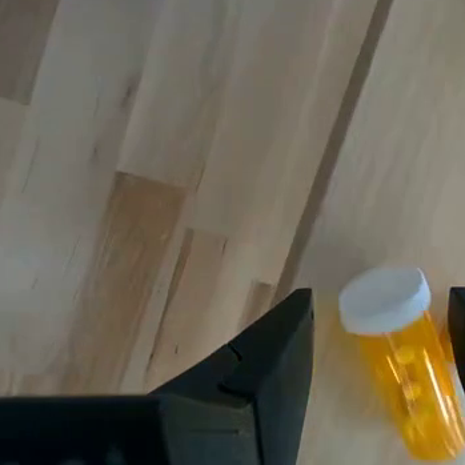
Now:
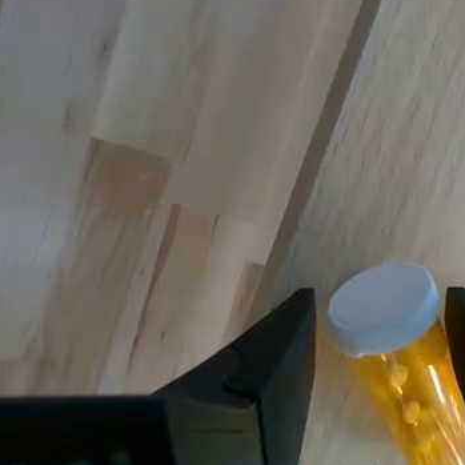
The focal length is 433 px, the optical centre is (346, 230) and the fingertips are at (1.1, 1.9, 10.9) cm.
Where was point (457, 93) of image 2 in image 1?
[437, 129]
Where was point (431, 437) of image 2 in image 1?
[425, 415]
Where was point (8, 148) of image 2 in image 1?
[42, 182]
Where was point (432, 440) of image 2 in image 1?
[426, 417]
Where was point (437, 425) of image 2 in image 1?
[432, 404]
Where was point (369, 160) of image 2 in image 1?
[367, 184]
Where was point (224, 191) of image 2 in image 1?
[233, 215]
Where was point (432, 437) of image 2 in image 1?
[426, 415]
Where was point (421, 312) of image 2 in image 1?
[414, 302]
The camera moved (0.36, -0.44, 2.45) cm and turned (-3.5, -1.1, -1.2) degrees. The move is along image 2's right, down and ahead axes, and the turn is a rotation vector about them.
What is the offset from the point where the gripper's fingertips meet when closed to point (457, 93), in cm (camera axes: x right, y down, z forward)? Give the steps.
Match in image 1: (437, 129)
Lens distortion: small
Corrected for the turn = (437, 129) rotated by (3.5, 1.1, 1.2) degrees = (450, 102)
Shift in y = 102 - 93 = 9 px, too small to triangulate
Depth by eye ~ 11.4 cm
Right of the camera = (x - centre x) * depth / focal length = (457 - 346) * 11.4 / 433 = 2.9 cm
Down from the camera = (y - centre y) * depth / focal length = (93 - 230) * 11.4 / 433 = -3.6 cm
From the fingertips = (right, down, depth) - fingertips = (2.9, -3.6, 11.4) - (1.1, 1.9, 10.9) = (1.8, -5.5, 0.5) cm
Between the fingers? no
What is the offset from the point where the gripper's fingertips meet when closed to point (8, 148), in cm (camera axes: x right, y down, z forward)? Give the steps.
Match in image 1: (42, 182)
Lens distortion: small
Corrected for the turn = (42, 182) rotated by (3.5, 1.1, 1.2) degrees = (53, 150)
Shift in x = 53 - 8 = 45 px
Pixels from centre = 53 - 346 = -293 px
Depth = (focal length * move right - pixels from centre * move ahead) / shift = (433 * 0.36 - (-293) * 2.45) / 45 = (155.88 - (-717.85)) / 45 = 873.73 / 45 = 19.4 cm
Right of the camera ~ -15.4 cm
Down from the camera ~ -3.7 cm
From the fingertips = (right, down, depth) - fingertips = (-15.4, -3.7, 19.4) - (1.1, 1.9, 10.9) = (-16.5, -5.6, 8.5) cm
Between the fingers? no
